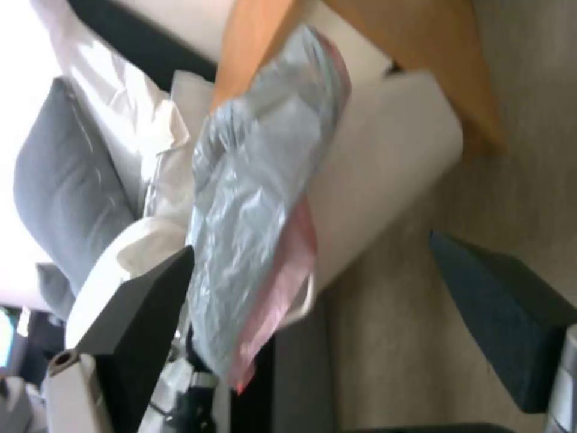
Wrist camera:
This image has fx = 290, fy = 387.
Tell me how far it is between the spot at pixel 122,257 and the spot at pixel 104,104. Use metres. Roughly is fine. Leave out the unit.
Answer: 0.42
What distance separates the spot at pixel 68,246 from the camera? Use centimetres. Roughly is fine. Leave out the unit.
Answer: 68
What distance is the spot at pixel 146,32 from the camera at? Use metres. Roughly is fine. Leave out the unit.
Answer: 0.76
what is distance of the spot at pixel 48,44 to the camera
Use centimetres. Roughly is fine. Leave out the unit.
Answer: 65
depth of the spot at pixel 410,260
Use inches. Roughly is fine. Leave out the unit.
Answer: 26
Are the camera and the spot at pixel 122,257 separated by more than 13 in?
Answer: Yes.
